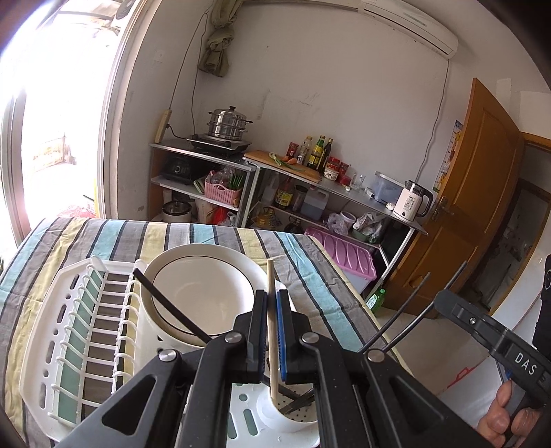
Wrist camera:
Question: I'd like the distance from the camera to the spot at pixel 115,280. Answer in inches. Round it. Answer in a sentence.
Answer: Seen from the camera, the spot at pixel 115,280 lies at a depth of 10 in.

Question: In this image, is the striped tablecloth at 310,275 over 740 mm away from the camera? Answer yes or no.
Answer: no

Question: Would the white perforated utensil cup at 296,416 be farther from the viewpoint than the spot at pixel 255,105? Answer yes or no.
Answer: no

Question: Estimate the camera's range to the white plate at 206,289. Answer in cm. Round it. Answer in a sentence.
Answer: In this image, the depth of the white plate at 206,289 is roughly 25 cm.

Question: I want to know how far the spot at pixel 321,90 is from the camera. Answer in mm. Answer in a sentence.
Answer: Looking through the camera, the spot at pixel 321,90 is about 1209 mm away.

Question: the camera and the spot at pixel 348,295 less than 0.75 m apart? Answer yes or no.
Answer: yes

